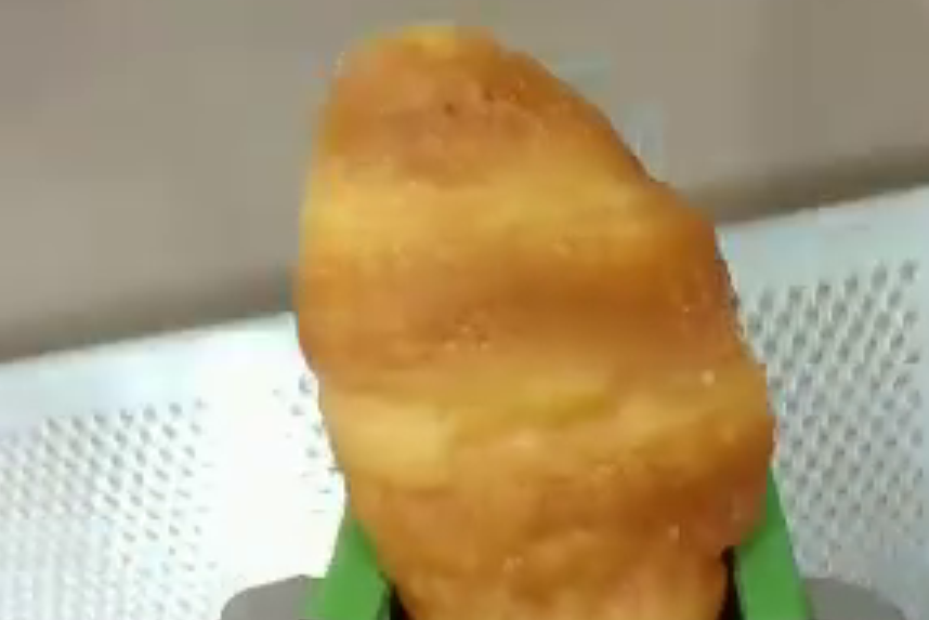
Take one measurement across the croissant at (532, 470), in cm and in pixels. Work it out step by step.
Real span: about 4.3 cm
Edges: (351, 507), (771, 423)
Apparent span = sqrt((771 - 351)^2 + (507 - 423)^2) = 428 px
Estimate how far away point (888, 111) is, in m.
0.30
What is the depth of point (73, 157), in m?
0.30
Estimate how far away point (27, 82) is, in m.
0.29
